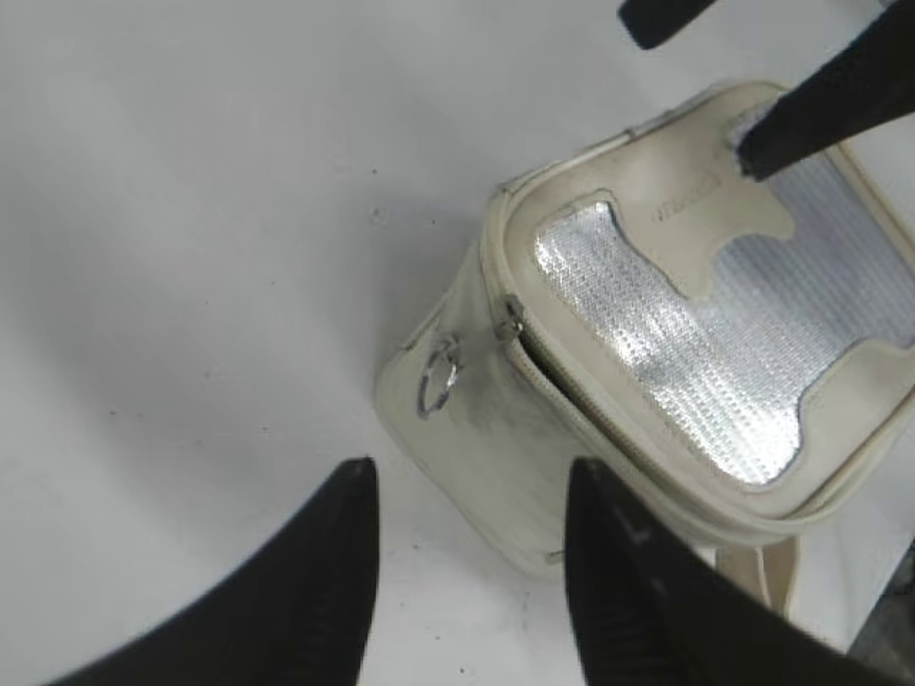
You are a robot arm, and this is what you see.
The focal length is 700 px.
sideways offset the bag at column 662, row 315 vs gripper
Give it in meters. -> Compared with the fingertips, the bag at column 662, row 315 sits off to the side by 0.063 m to the right.
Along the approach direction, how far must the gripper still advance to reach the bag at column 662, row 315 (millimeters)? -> To be level with the bag at column 662, row 315, the gripper must still advance 116 mm.
